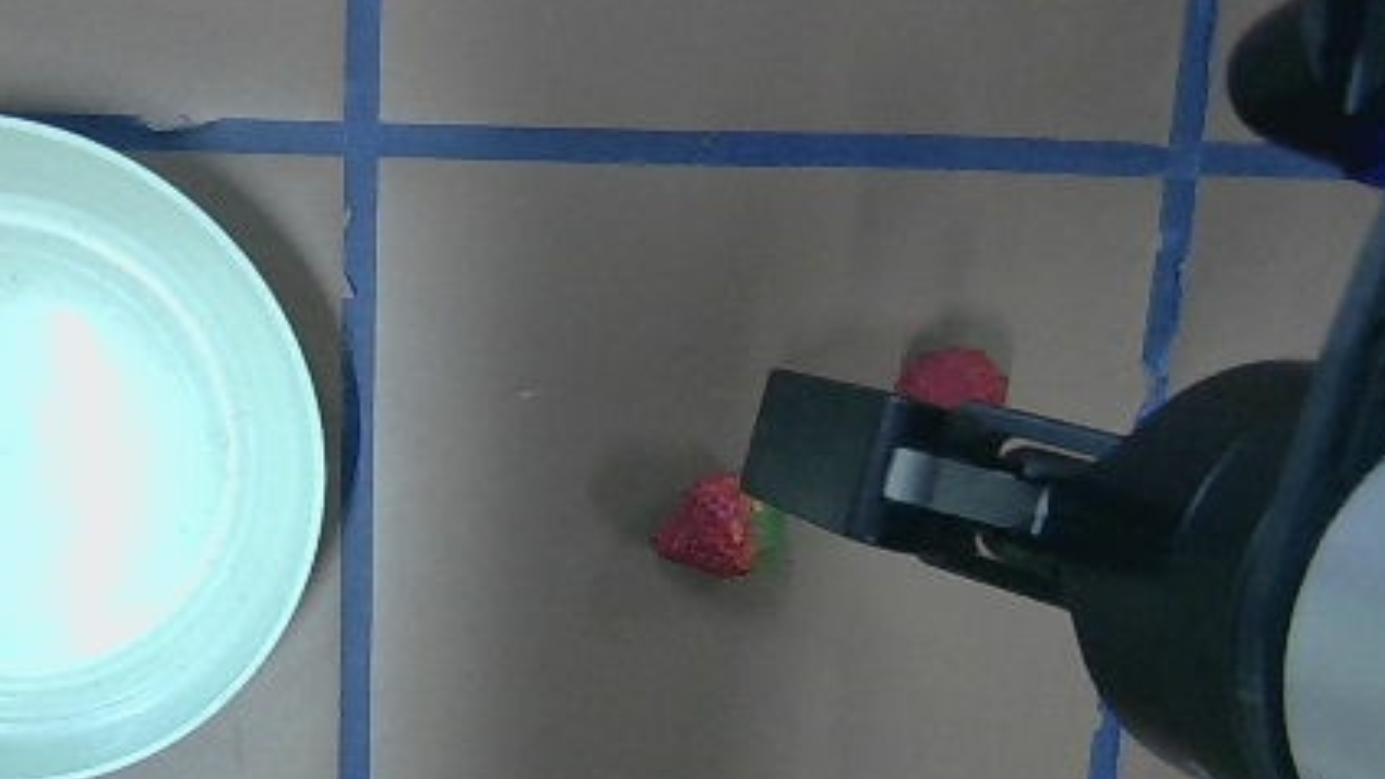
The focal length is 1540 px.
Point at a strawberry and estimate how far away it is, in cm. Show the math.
Location: (718, 531)
Edge pixels: (681, 499), (754, 566)
Apparent span = sqrt((754 - 681)**2 + (566 - 499)**2) = 99 px
Actual span ~ 2.9 cm
Distance = focal length * actual span / apparent span = 1540 * 2.9 / 99 = 45.1 cm
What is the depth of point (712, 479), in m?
0.46
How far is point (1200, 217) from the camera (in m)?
0.44
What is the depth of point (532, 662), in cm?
47.3
